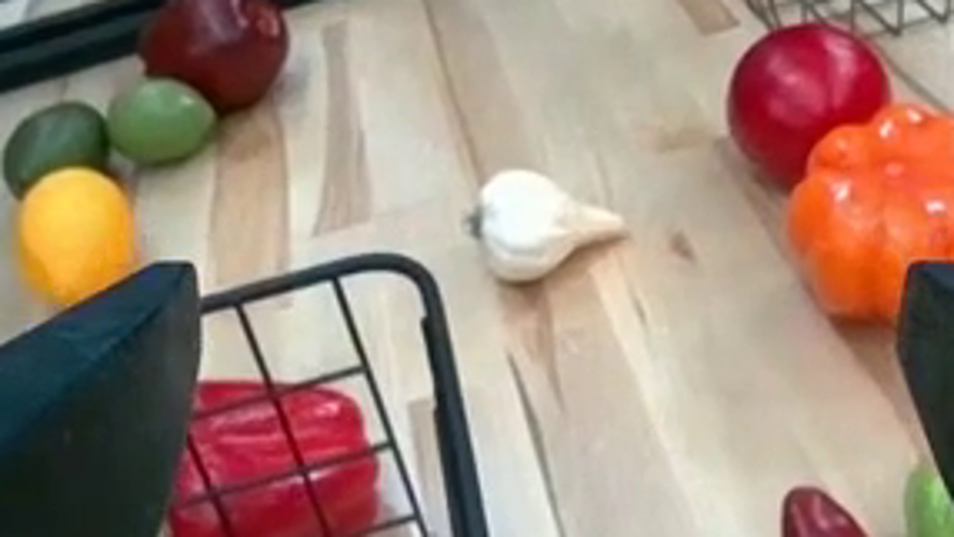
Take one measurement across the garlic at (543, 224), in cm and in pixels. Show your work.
Actual size ~ 4.2 cm
Edges: (516, 171), (562, 260)
Apparent size = sqrt((562 - 516)**2 + (260 - 171)**2) = 100 px
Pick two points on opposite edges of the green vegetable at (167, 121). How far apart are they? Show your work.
Actual size ~ 5.8 cm
Edges: (108, 121), (215, 121)
Apparent size = 215 - 108 = 107 px
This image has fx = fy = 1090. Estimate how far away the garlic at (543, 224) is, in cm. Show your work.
Distance = focal length * actual size / apparent size = 1090 * 4.2 / 100 = 45.8 cm
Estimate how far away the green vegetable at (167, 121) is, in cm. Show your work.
Distance = focal length * actual size / apparent size = 1090 * 5.8 / 107 = 59.1 cm
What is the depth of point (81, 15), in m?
0.79
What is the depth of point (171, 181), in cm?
60.5
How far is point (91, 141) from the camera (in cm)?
59.9
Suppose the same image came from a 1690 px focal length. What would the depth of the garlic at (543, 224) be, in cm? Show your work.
Distance = focal length * actual size / apparent size = 1690 * 4.2 / 100 = 71.0 cm
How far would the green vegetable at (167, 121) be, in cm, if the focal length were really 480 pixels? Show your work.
Distance = focal length * actual size / apparent size = 480 * 5.8 / 107 = 26.0 cm
